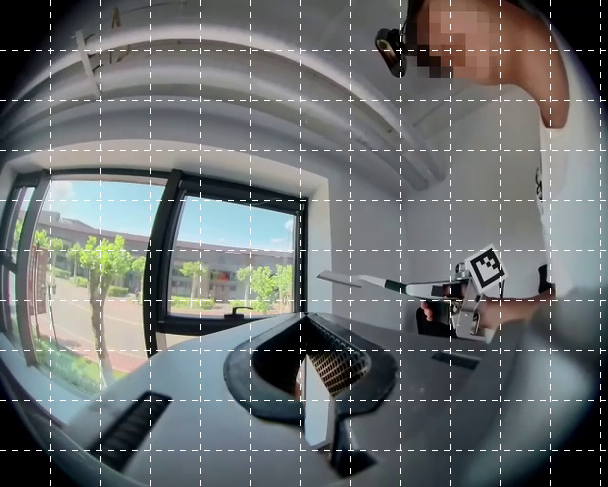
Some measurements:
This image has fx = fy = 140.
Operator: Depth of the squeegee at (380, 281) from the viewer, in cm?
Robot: Roughly 31.6 cm.
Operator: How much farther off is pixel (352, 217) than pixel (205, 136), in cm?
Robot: Pixel (352, 217) sits 36.7 cm further back.
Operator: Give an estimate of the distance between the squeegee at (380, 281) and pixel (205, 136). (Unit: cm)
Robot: Just about 97.0 cm.
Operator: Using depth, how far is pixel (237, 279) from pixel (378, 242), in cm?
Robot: It comes to 103.0 cm.
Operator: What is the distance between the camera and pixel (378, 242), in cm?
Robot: I'd estimate 102.1 cm.
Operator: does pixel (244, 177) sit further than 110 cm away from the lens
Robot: No
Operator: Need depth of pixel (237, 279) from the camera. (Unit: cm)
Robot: Estimated at 84.3 cm.
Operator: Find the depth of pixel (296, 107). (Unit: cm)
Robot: The camera is 60.4 cm from pixel (296, 107).
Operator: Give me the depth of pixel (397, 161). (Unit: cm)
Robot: Depth: 91.8 cm.
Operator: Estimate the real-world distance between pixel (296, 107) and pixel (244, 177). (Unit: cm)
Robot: That's roughly 51.6 cm.
